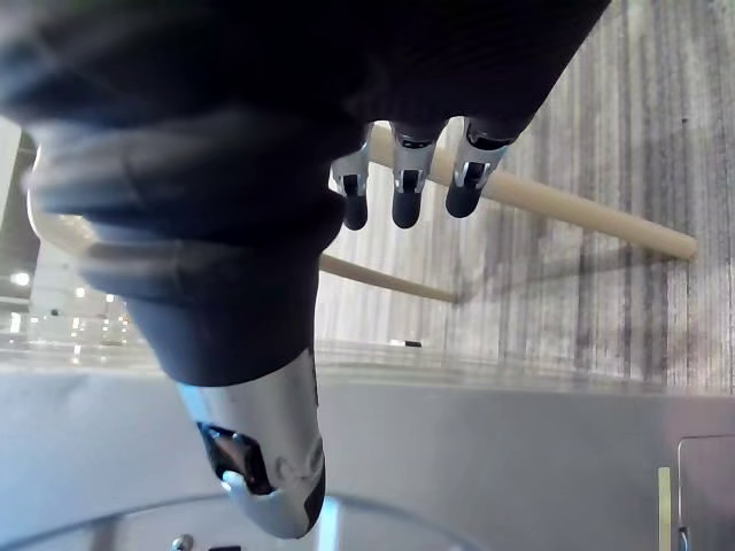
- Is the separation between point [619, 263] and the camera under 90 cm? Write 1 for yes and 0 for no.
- 1
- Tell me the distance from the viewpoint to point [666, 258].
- 38.1 cm.
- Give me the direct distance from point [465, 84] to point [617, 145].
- 51.1 cm.
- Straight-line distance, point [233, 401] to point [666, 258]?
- 48.5 cm.
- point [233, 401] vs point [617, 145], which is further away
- Point [617, 145].
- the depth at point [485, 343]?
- 64.7 cm.
